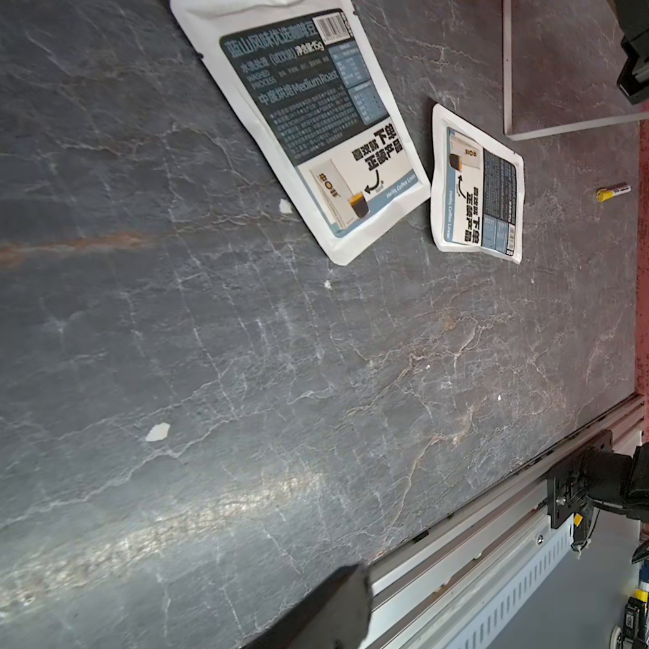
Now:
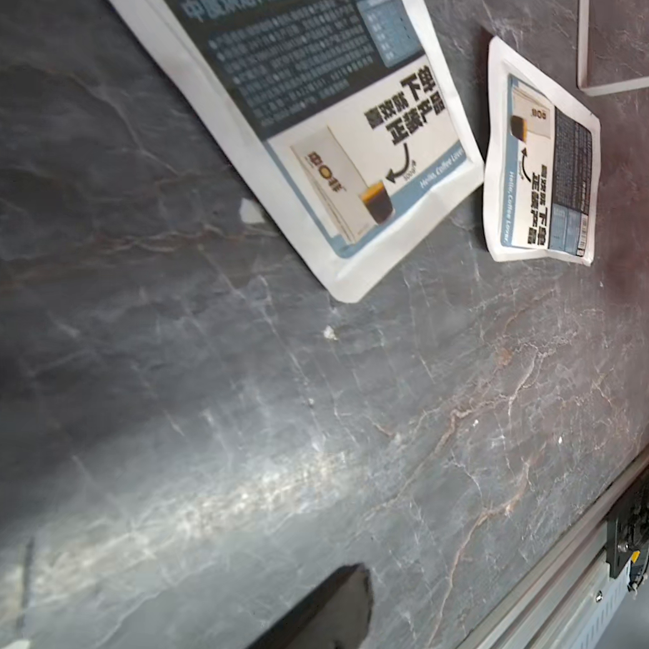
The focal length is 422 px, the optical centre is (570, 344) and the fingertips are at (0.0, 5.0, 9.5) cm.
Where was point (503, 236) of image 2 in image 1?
[445, 234]
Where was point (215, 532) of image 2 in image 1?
[259, 393]
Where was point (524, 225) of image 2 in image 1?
[461, 227]
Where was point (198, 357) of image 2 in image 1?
[255, 286]
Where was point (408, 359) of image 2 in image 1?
[378, 311]
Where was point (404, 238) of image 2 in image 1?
[375, 229]
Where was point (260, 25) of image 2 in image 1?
[296, 105]
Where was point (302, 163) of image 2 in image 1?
[315, 179]
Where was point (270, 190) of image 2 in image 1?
[297, 194]
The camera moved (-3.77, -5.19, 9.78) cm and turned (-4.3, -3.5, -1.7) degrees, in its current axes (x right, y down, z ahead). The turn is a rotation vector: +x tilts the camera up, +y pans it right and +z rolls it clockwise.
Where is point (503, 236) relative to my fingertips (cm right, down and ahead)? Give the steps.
In image 1: (445, 234)
Lens distortion: small, but non-square pixels can throw off triangulation
Depth ≈ 22.3 cm
Right of the camera ≈ -3.6 cm
Down from the camera ≈ -5.3 cm
Offset = (right, down, depth) - fingertips = (-3.6, -5.3, 22.3) - (0.0, 5.0, 9.5) = (-3.6, -10.3, 12.8) cm
Is that point where the fingertips would close? no
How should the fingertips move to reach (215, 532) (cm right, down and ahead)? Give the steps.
In image 1: (259, 393)
Lens distortion: small
With the camera's turn undone = (259, 393) rotated by (4.3, 3.5, 1.7) degrees = (298, 351)
Parallax in y = 351 - 532 = -181 px
Pixels from centre = 351 - 344 = 7 px
Depth = (focal length × move down - pixels from centre × move ahead) / parallax = (422 × (-5.19) - 7 × 9.78) / (-181) = (-2190.18 - 68.46) / (-181) = -2258.64 / (-181) = 12.5 cm
Right of the camera ≈ -10.6 cm
Down from the camera ≈ 5.2 cm
Offset = (right, down, depth) - fingertips = (-10.6, 5.2, 12.5) - (0.0, 5.0, 9.5) = (-10.6, 0.2, 3.0) cm
Is that point where the fingertips would close? no
